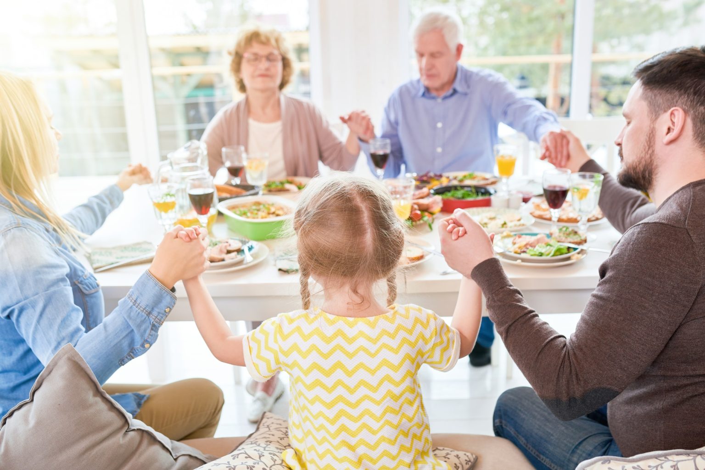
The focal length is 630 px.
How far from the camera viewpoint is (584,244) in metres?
1.62

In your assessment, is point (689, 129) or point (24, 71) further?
point (24, 71)

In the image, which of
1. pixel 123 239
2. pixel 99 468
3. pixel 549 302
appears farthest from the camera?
pixel 123 239

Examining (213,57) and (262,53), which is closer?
(262,53)

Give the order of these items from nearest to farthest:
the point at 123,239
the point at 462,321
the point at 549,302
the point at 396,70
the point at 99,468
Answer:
the point at 99,468 → the point at 462,321 → the point at 549,302 → the point at 123,239 → the point at 396,70

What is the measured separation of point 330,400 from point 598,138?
2.16 m

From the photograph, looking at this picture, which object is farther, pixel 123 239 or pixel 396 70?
pixel 396 70

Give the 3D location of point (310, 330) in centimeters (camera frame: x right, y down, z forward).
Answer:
(-7, 16, 107)

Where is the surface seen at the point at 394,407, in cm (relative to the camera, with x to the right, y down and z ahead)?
(7, 29, 106)

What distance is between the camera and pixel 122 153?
411cm

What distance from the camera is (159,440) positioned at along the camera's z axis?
109cm

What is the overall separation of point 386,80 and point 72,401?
3.27 m

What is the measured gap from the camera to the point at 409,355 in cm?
107

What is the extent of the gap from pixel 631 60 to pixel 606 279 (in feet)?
11.6

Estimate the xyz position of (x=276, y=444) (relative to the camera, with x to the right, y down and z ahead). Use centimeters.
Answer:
(-14, 40, 120)

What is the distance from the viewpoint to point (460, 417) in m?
2.32

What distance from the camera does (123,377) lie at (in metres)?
2.69

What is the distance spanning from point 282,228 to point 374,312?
1.41 feet

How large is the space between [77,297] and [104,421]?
40cm

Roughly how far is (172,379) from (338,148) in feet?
4.11

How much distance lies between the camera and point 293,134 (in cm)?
284

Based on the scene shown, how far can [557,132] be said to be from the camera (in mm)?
1919

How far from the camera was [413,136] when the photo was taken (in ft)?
10.3
